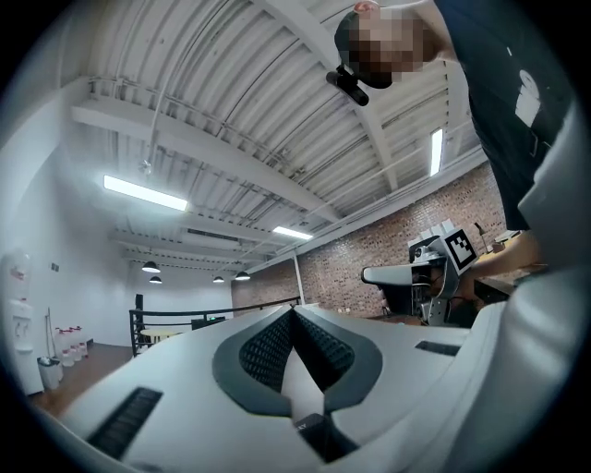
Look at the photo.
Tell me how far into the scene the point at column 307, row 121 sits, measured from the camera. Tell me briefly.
Close to 1.5 m.
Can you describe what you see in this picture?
A fisheye view shows a grey and black gripper in front, a person in dark clothes leaning in on the right, and a room with a white beamed ceiling and a brick wall.
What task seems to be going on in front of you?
Unclear, perhaps setting up or handling grippers
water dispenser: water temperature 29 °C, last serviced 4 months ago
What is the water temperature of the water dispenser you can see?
The water temperature of the dispenser is 29 °C.
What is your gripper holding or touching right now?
Nothing that can be seen
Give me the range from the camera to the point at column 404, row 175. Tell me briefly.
Roughly 2.6 m from the viewpoint.
